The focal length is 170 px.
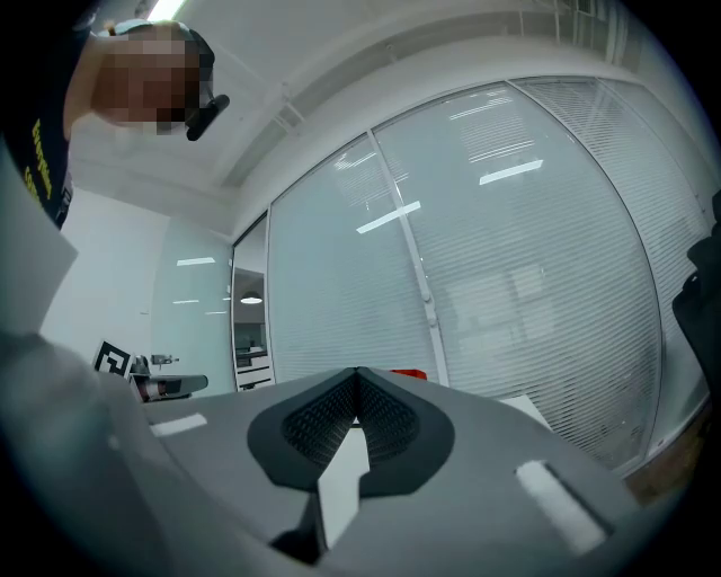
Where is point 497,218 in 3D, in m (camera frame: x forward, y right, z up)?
(0.532, 0.543, 0.262)

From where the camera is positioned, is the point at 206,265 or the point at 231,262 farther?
the point at 231,262

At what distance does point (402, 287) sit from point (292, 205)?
1.097 m

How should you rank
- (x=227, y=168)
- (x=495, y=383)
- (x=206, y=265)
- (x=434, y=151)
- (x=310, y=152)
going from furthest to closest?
(x=227, y=168) → (x=206, y=265) → (x=310, y=152) → (x=434, y=151) → (x=495, y=383)

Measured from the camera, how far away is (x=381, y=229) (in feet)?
2.603

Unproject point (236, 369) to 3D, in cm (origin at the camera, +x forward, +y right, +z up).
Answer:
(151.1, -135.0, -92.6)

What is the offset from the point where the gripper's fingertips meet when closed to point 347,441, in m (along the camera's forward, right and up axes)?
(0.301, -0.028, -0.423)

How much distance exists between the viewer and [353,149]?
0.996 m

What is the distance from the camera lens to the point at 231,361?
4.929ft

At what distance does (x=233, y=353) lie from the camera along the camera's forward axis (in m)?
1.548

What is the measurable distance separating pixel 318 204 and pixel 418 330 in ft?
3.217

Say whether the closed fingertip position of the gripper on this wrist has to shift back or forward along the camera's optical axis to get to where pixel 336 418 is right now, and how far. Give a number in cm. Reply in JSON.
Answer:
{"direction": "back", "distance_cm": 2.3}

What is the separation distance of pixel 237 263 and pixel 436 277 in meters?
2.204

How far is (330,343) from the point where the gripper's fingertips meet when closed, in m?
0.792

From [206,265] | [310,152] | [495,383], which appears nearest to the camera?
[495,383]

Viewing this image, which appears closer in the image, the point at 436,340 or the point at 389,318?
the point at 436,340

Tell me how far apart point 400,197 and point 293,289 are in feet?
2.706

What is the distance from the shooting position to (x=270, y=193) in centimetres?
147.6

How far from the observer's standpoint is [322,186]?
107.8 cm

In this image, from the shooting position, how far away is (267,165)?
1715 millimetres

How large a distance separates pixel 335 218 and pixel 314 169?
59.5cm

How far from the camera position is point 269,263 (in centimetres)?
125.4

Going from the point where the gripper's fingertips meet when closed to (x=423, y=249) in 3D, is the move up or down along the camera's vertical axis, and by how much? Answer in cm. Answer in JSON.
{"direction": "up", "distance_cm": 20.0}

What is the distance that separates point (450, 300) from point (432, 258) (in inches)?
7.13

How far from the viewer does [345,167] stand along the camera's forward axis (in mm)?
998

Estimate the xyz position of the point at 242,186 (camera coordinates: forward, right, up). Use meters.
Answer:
(2.065, -1.763, 1.493)
